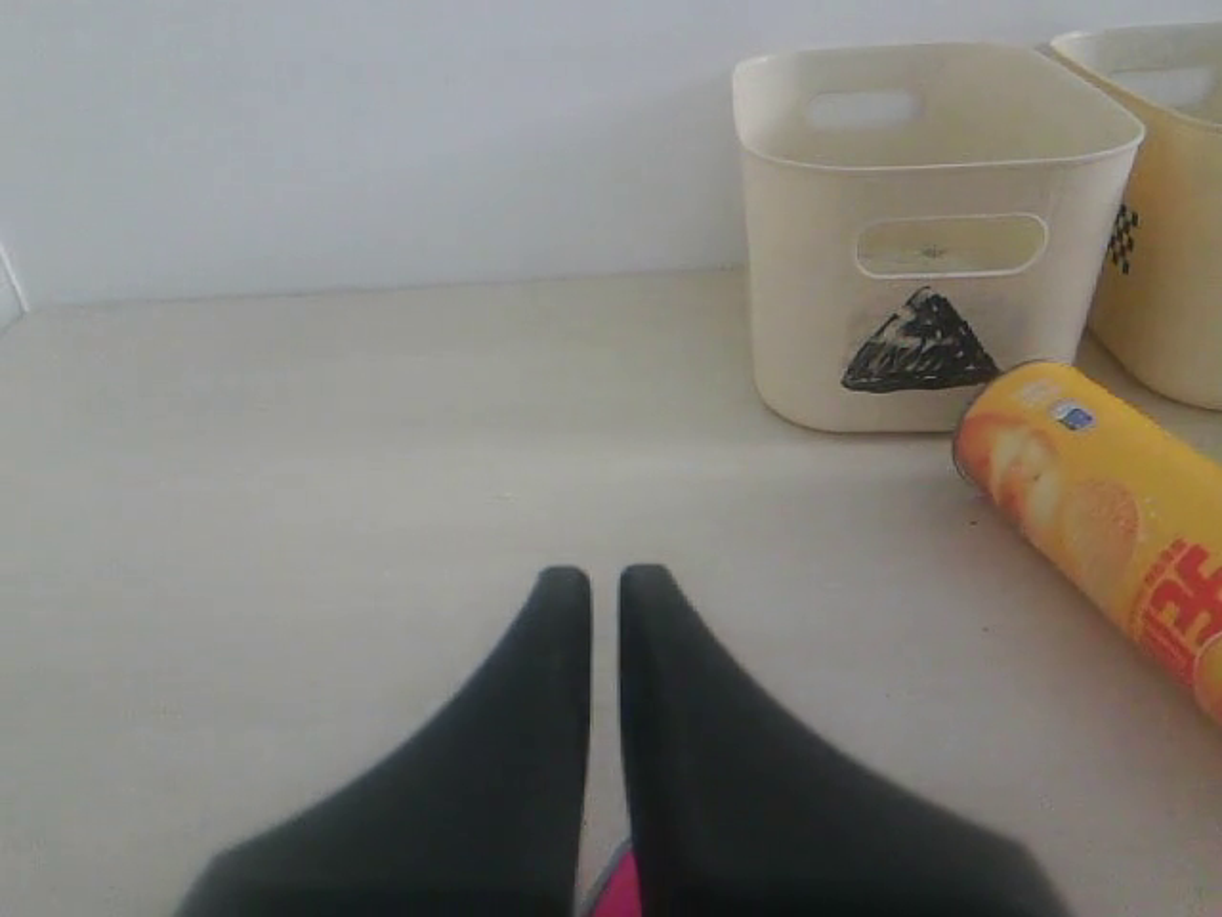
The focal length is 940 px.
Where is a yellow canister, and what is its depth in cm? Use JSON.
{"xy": [1108, 518], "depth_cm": 33.9}
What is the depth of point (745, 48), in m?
0.600
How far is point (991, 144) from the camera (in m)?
0.583
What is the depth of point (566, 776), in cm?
7.1
